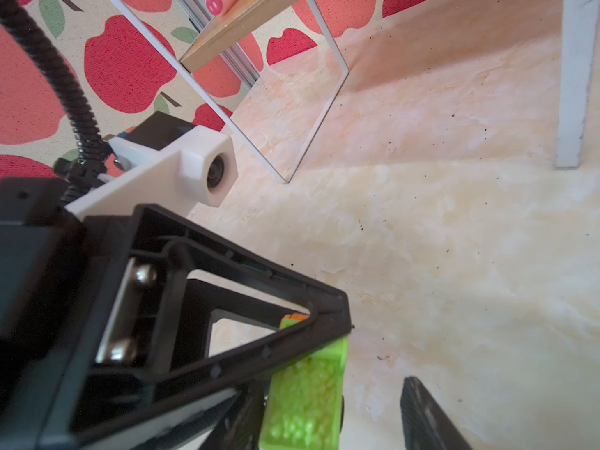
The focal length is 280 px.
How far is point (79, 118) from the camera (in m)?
0.121
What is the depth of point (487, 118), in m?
0.237
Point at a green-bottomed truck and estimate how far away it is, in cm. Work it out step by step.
Pixel: (303, 409)
Endpoints: (268, 390), (343, 399)
Size in pixels = sqrt((343 - 268)**2 + (399 - 390)**2) = 76 px
Physical size ~ 2.6 cm
Depth = focal length * physical size / size in pixels = 280 * 2.6 / 76 = 9.6 cm
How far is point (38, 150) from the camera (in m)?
0.497
